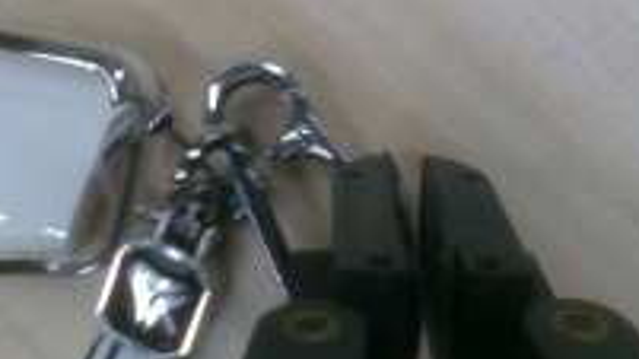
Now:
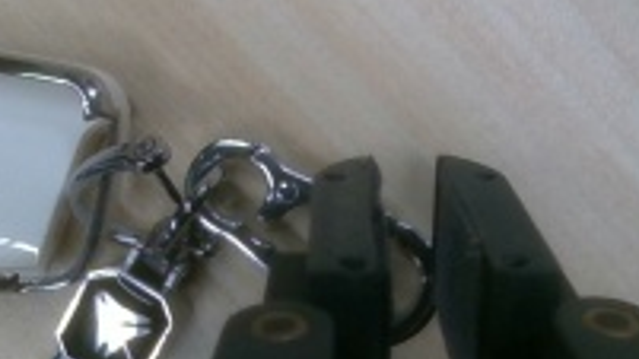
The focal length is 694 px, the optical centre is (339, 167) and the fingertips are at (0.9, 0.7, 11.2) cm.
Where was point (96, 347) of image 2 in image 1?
[136, 322]
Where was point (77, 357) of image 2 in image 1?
[122, 330]
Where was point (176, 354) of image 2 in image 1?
[218, 319]
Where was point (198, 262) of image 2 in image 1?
[230, 223]
